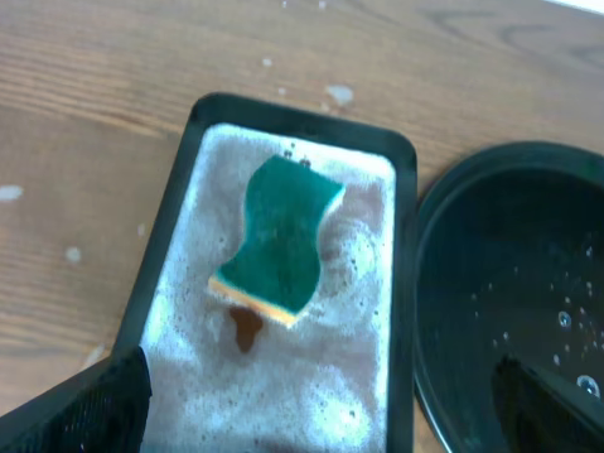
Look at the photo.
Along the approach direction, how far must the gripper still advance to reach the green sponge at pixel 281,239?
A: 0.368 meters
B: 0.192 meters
B: 0.192 meters
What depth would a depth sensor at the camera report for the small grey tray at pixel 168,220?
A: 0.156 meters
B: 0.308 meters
B: 0.308 meters
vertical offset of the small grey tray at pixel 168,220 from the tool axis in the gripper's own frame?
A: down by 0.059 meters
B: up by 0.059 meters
A: down by 0.059 meters
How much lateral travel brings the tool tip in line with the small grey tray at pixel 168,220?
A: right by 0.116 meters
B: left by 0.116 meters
B: left by 0.116 meters
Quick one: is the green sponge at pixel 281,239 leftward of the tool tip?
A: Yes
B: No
A: Yes
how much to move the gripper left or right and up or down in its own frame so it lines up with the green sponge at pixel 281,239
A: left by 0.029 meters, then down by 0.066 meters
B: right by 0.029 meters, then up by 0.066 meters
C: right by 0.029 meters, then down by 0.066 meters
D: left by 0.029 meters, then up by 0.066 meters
A: left by 0.029 meters, then down by 0.066 meters
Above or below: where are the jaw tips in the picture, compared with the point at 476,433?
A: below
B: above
B: above
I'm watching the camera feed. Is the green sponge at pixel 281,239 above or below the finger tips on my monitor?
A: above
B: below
A: above
